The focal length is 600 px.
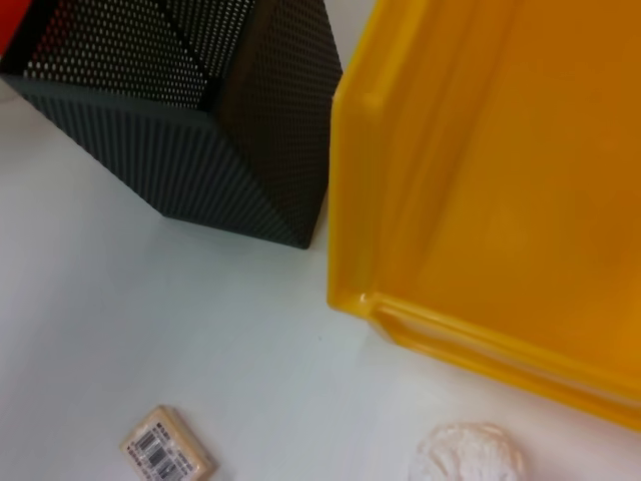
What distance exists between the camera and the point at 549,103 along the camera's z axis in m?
0.252

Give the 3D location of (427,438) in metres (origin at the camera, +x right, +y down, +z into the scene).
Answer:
(0.034, 0.066, 0.205)

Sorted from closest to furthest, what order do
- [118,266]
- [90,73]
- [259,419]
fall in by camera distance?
[90,73] < [259,419] < [118,266]

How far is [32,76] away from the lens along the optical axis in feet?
0.605

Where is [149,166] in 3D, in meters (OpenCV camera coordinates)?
(-0.060, -0.025, 0.206)

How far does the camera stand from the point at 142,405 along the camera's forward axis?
0.798 ft

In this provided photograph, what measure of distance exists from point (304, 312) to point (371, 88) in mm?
124

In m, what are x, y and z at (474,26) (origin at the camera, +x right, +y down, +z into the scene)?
(0.050, -0.073, 0.207)

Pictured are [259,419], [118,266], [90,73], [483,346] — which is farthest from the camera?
[118,266]

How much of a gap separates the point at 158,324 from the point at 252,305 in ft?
0.134

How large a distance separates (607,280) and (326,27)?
0.137m

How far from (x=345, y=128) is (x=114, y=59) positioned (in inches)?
4.65

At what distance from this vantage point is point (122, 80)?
223mm

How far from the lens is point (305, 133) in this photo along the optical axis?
0.716 feet

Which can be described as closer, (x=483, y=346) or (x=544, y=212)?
(x=483, y=346)

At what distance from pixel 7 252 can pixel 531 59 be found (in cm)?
24.7

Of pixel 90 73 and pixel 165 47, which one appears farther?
pixel 165 47

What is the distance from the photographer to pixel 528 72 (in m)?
0.259

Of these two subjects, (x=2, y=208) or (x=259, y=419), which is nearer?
(x=259, y=419)

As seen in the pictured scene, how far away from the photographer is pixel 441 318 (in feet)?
0.573

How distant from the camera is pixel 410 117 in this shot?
0.535 feet

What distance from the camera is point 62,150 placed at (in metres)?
0.292

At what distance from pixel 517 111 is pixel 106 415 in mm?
208
